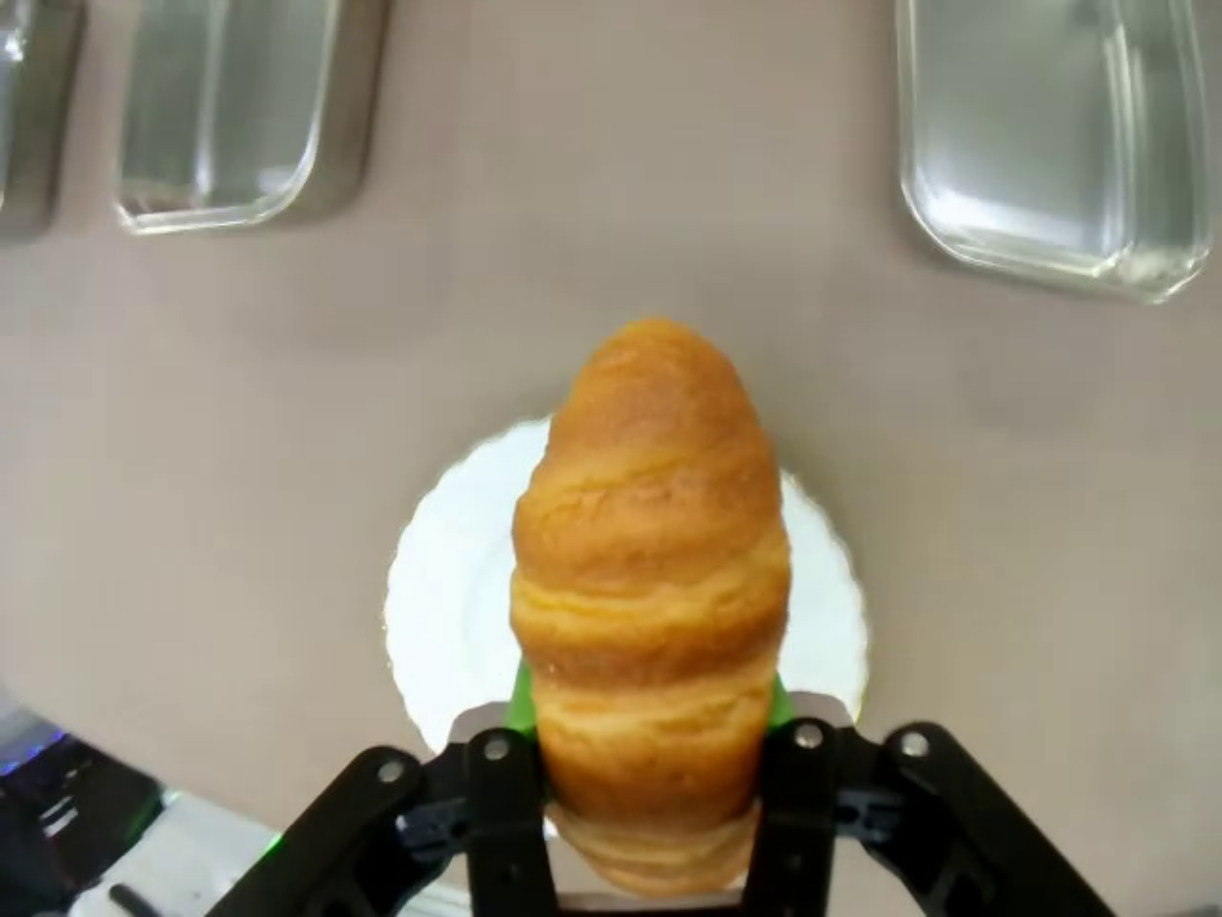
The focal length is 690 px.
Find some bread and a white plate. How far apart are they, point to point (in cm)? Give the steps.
Bread: pixel (652, 577), depth ~ 9.7 cm
White plate: pixel (451, 644), depth ~ 31.1 cm
Difference in the image plane ~ 10.5 cm
Depth difference = 31.1 - 9.7 = 21.4 cm
Total distance = sqrt(difference in the image plane**2 + depth difference**2) = sqrt(10.5**2 + 21.4**2) = 23.8 cm
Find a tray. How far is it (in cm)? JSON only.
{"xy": [249, 90], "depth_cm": 27.0}
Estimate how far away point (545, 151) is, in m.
0.27
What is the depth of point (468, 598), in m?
0.30
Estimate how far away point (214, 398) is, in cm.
32.2
